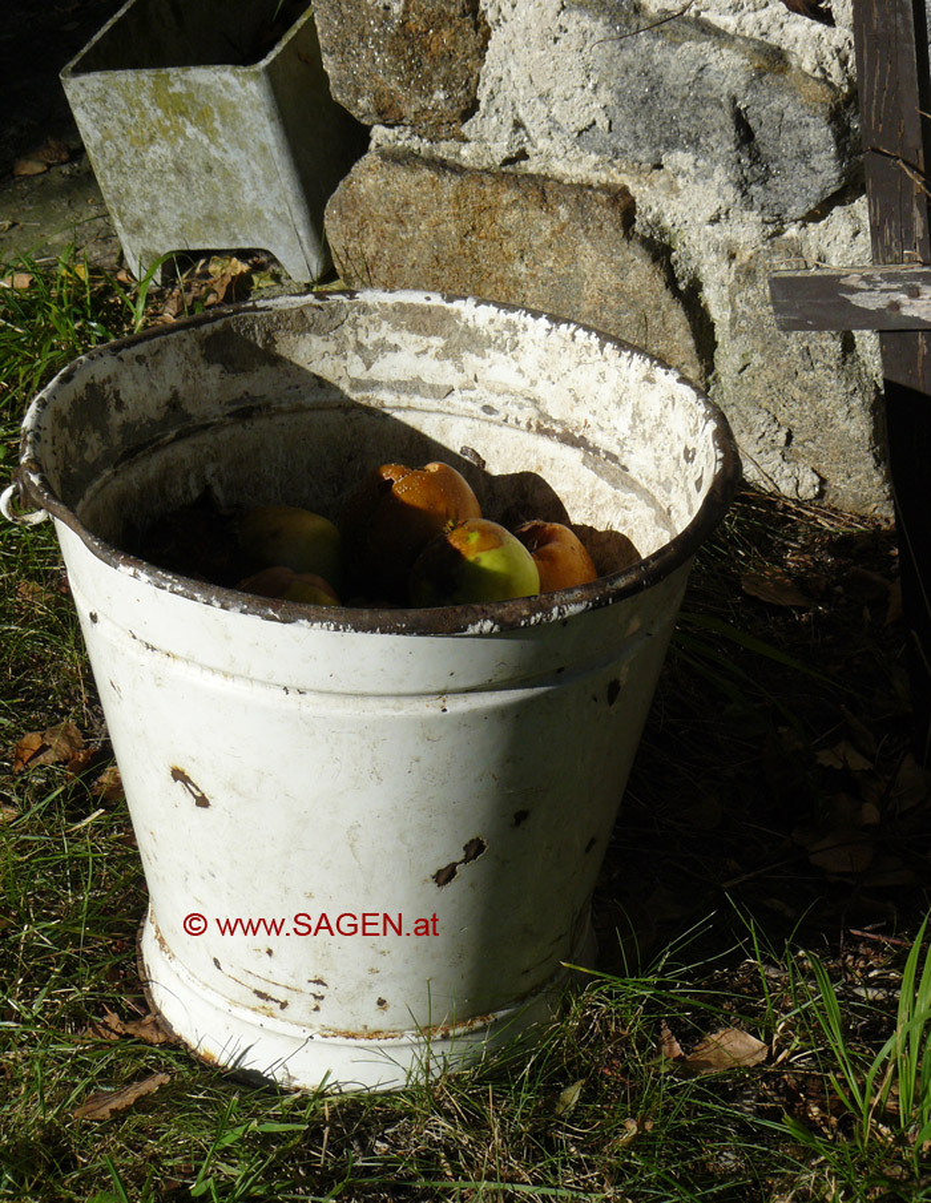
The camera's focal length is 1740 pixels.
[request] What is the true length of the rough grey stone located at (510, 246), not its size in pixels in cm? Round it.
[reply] ~23 cm.
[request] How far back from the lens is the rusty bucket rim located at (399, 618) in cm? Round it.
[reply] ~61 cm.
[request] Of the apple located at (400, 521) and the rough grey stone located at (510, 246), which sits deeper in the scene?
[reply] The rough grey stone.
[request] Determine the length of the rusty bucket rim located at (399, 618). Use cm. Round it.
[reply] ~25 cm.
